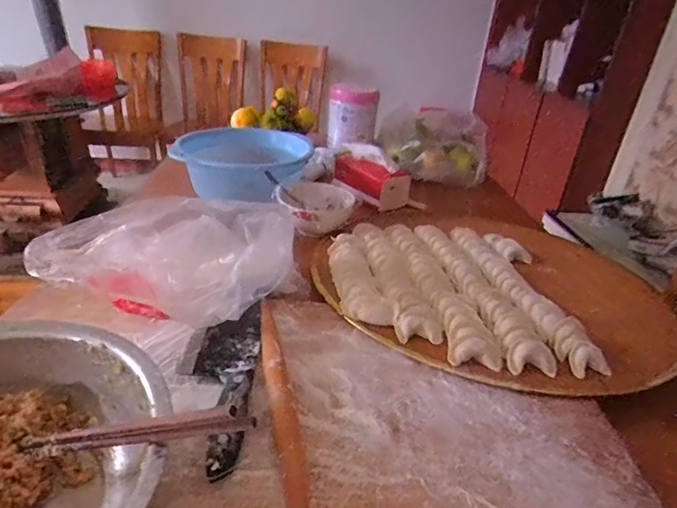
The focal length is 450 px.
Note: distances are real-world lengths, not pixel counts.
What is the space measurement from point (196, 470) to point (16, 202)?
1888 mm

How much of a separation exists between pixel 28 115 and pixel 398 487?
1984 mm

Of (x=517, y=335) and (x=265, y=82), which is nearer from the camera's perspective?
(x=517, y=335)

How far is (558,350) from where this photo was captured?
20.60 inches

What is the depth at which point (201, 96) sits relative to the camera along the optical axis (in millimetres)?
2452

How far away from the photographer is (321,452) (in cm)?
40.4

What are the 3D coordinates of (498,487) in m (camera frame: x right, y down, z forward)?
(0.137, 0.199, 0.385)

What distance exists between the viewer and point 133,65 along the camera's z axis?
237.4cm

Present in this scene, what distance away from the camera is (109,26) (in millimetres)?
2268

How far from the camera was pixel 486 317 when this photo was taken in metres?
0.585

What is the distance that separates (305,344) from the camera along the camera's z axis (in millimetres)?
532

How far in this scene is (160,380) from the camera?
1.179ft

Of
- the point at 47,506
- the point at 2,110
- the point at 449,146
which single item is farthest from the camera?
the point at 2,110

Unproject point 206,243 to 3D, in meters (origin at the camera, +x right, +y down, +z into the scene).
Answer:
(-0.191, -0.016, 0.656)

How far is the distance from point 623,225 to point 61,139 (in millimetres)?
2313

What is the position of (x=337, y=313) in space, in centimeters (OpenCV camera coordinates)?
(-0.1, 7.7, 58.2)

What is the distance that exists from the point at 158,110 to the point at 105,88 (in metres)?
0.549

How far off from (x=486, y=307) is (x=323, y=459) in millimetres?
302

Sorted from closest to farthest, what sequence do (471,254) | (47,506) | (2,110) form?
1. (47,506)
2. (471,254)
3. (2,110)

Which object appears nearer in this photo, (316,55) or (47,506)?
(47,506)

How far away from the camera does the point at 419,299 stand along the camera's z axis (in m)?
0.598

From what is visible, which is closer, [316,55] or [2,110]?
[2,110]

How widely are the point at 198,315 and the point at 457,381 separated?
0.985ft
